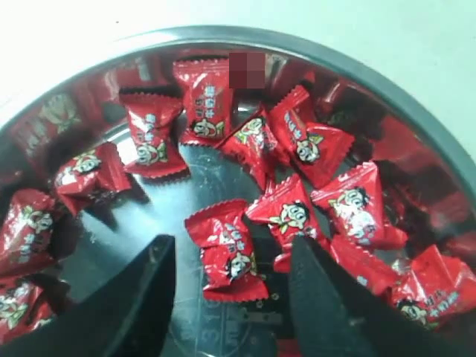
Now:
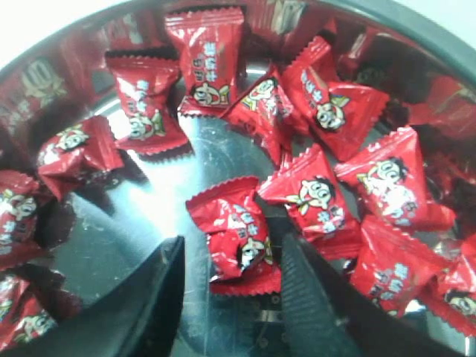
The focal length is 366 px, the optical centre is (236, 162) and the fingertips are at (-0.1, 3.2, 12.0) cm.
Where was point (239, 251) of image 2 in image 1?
[229, 263]
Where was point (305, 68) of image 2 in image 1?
[288, 109]
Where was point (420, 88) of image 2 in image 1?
[381, 131]
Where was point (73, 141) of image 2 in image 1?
[88, 165]
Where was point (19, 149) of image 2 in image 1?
[36, 169]
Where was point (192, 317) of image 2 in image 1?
[185, 322]
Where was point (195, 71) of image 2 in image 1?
[196, 108]
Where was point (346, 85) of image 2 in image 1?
[320, 126]
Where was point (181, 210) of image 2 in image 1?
[180, 227]
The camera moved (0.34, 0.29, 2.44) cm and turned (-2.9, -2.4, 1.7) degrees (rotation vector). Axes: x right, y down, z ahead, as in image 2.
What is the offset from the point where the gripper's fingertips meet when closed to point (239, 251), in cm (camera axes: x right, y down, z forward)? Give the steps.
In image 1: (229, 263)
Lens distortion: small
With the camera's turn undone = (229, 263) rotated by (2.9, 2.4, -1.7) degrees = (247, 243)
Shift in x = 247 - 239 = 8 px, too small to triangulate
Depth: about 12.8 cm
Right of the camera = (x - centre x) * depth / focal length = (239 - 236) * 12.8 / 366 = 0.1 cm
Down from the camera = (y - centre y) * depth / focal length = (251 - 162) * 12.8 / 366 = 3.1 cm
From the fingertips = (right, down, depth) - fingertips = (0.1, 3.1, 12.8) - (-0.1, 3.2, 12.0) = (0.2, -0.1, 0.8) cm
Is that point where the fingertips would close? maybe
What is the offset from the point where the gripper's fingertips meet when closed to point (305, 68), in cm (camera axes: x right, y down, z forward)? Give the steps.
In image 1: (288, 109)
Lens distortion: small
With the camera's turn undone = (288, 109) rotated by (2.9, 2.4, -1.7) degrees = (302, 88)
Shift in y = 88 - 68 = 20 px
Pixels from centre = 88 - 162 = -74 px
Depth = (focal length * move down - pixels from centre * move ahead) / shift = (366 * 0.29 - (-74) * 2.44) / 20 = (106.14 - (-180.56)) / 20 = 286.7 / 20 = 14.3 cm
Right of the camera = (x - centre x) * depth / focal length = (305 - 236) * 14.3 / 366 = 2.7 cm
Down from the camera = (y - centre y) * depth / focal length = (68 - 162) * 14.3 / 366 = -3.7 cm
From the fingertips = (right, down, depth) - fingertips = (2.7, -3.7, 14.3) - (-0.1, 3.2, 12.0) = (2.8, -6.9, 2.3) cm
Is that point where the fingertips would close? no
